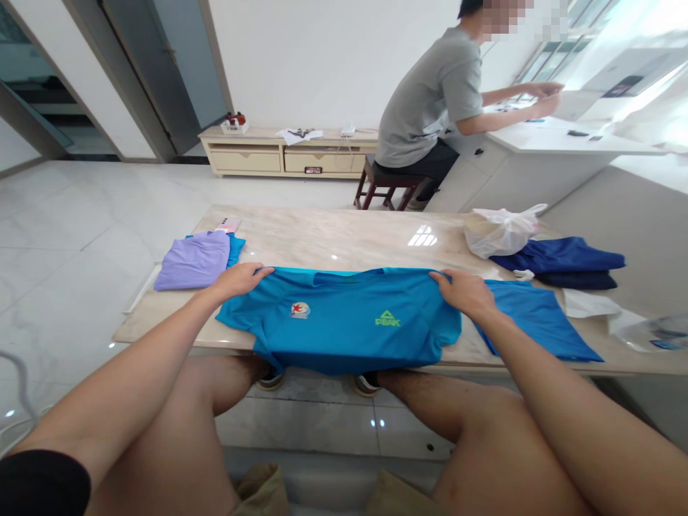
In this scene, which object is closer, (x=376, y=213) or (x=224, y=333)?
(x=224, y=333)

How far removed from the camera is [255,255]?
0.67 meters

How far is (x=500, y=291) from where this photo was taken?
640 mm

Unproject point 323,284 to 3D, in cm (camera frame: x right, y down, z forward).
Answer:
(-5.3, 8.2, 52.2)

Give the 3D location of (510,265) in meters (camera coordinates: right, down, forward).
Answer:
(0.480, 0.030, 0.768)

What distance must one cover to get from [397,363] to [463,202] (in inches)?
40.38

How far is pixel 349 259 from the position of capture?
2.314 feet

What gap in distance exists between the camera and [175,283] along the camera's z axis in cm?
53.0

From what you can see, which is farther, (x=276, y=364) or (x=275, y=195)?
(x=275, y=195)

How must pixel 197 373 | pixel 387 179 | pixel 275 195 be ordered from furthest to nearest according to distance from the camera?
pixel 275 195, pixel 387 179, pixel 197 373

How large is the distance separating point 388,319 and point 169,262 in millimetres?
614

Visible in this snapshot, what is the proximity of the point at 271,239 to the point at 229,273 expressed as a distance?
1.175ft

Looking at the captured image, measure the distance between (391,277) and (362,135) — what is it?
6.190ft

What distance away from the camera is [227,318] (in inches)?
18.91

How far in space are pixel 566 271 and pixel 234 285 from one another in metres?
0.89

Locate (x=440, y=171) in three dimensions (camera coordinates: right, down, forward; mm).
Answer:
(487, -600, 1285)

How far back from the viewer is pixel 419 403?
1.475 ft

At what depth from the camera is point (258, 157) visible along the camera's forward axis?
1.77 m

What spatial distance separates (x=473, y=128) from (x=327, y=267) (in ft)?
3.18

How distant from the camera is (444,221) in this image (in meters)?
0.99

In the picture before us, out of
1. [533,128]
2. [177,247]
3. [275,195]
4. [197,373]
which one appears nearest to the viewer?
[197,373]

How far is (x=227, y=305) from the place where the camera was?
50.0 cm
